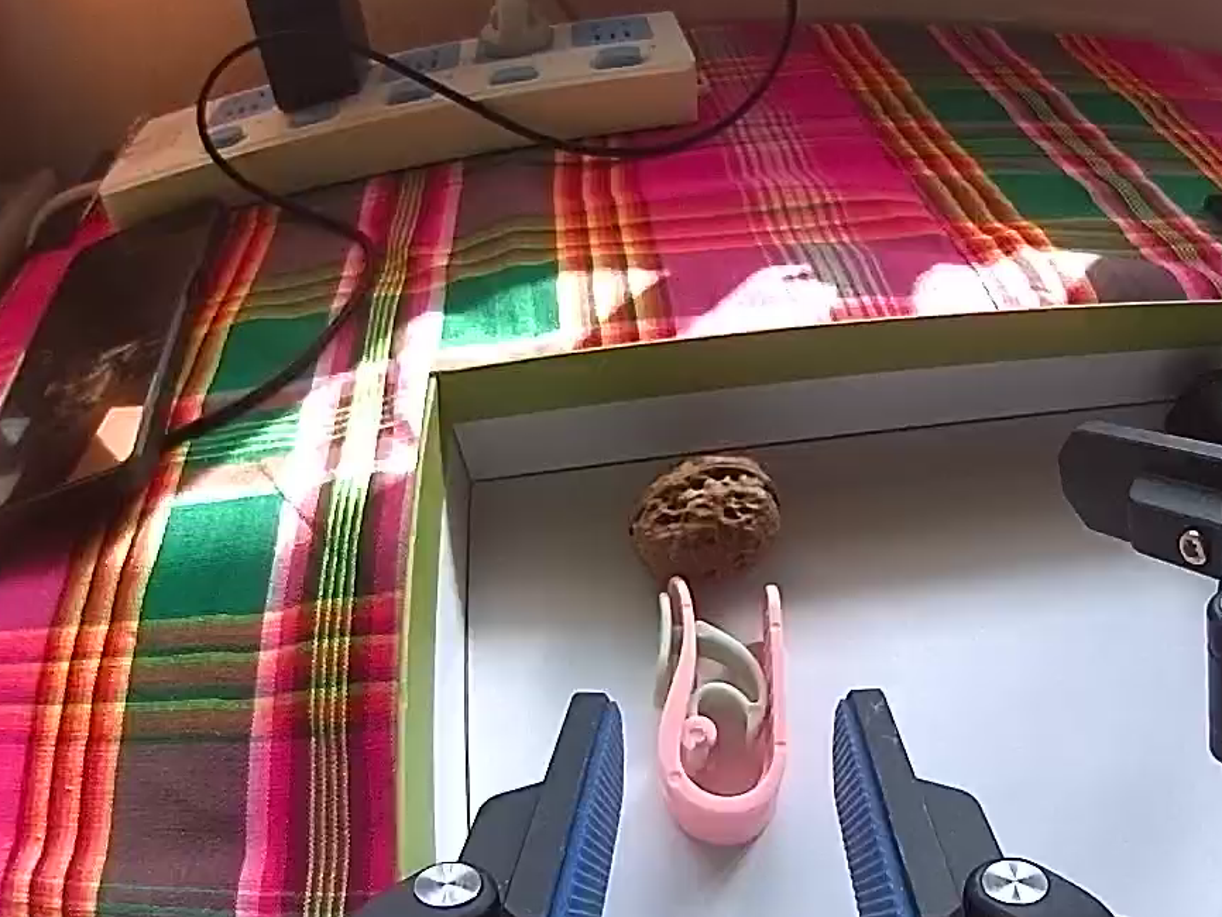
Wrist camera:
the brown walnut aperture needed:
2.9 centimetres
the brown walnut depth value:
16.2 centimetres
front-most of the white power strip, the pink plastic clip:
the pink plastic clip
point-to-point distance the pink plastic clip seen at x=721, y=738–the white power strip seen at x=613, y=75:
25.6 centimetres
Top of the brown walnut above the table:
2.8 centimetres
